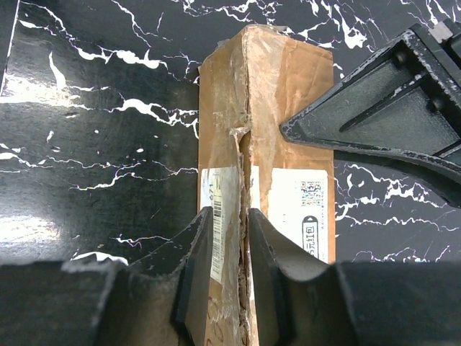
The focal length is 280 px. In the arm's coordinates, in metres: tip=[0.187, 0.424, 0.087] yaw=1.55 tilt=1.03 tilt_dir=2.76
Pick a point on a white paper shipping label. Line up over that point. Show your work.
White paper shipping label: at (220, 190)
Spot straight below the gripper: (181, 207)
Offset right in the picture ≈ 0.010 m
Offset up in the picture ≈ 0.012 m
Picture right, in the arm's axes = (cos(yaw), sin(yaw)) = (cos(1.55), sin(1.55)) = (0.021, 1.000)
Picture up, in the arm's axes = (-sin(yaw), cos(yaw)) = (-1.000, 0.021)
Move = offset right · picture right + offset up · picture up = 0.010 · (0.021, 1.000) + 0.012 · (-1.000, 0.021) = (-0.012, 0.010) m
Goal = tip + move = (0.187, 0.424) + (-0.012, 0.010) = (0.175, 0.434) m
Distance to move = √((-0.012)² + 0.010²) = 0.016 m
Lined up before the move (within 0.02 m)? 0.016 < 0.02, so yes
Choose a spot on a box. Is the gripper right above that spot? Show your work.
Box: at (264, 75)
Spot straight below the gripper: (181, 207)
Offset right in the picture ≈ 0.023 m
Offset up in the picture ≈ 0.079 m
Picture right, in the arm's axes = (cos(yaw), sin(yaw)) = (cos(1.55), sin(1.55)) = (0.021, 1.000)
Picture up, in the arm's axes = (-sin(yaw), cos(yaw)) = (-1.000, 0.021)
Move = offset right · picture right + offset up · picture up = 0.023 · (0.021, 1.000) + 0.079 · (-1.000, 0.021) = (-0.079, 0.025) m
Goal = tip + move = (0.187, 0.424) + (-0.079, 0.025) = (0.108, 0.449) m
Distance to move = √((-0.079)² + 0.025²) = 0.083 m
Lined up (within 0.02 m)? 0.083 ≥ 0.02, so no
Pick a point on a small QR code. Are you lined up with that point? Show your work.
Small QR code: at (311, 189)
Spot straight below the gripper: (181, 207)
Offset right in the picture ≈ 0.063 m
Offset up in the picture ≈ 0.012 m
Picture right, in the arm's axes = (cos(yaw), sin(yaw)) = (cos(1.55), sin(1.55)) = (0.021, 1.000)
Picture up, in the arm's axes = (-sin(yaw), cos(yaw)) = (-1.000, 0.021)
Move = offset right · picture right + offset up · picture up = 0.063 · (0.021, 1.000) + 0.012 · (-1.000, 0.021) = (-0.011, 0.063) m
Goal = tip + move = (0.187, 0.424) + (-0.011, 0.063) = (0.176, 0.487) m
Distance to move = √((-0.011)² + 0.063²) = 0.064 m
Lined up (within 0.02 m)? 0.064 ≥ 0.02, so no
